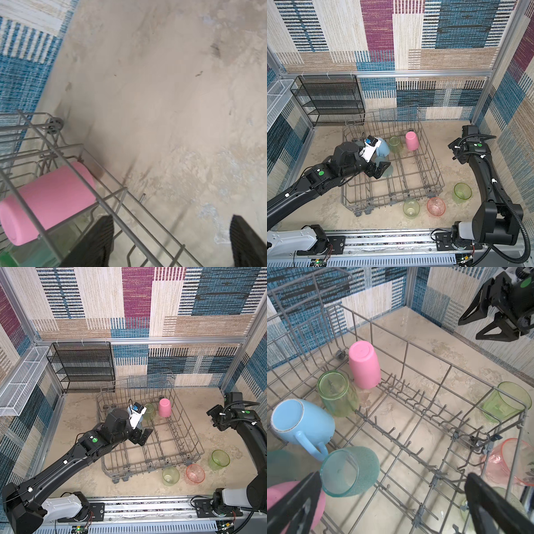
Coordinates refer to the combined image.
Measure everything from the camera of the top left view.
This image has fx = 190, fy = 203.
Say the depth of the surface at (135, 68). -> 317 mm.
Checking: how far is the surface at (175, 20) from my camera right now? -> 264 mm.
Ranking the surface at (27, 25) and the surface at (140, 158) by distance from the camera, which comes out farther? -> The surface at (27, 25).
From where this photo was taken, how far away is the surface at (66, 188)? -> 298 mm.
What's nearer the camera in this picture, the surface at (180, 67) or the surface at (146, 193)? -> The surface at (180, 67).
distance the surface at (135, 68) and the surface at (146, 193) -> 200 mm.
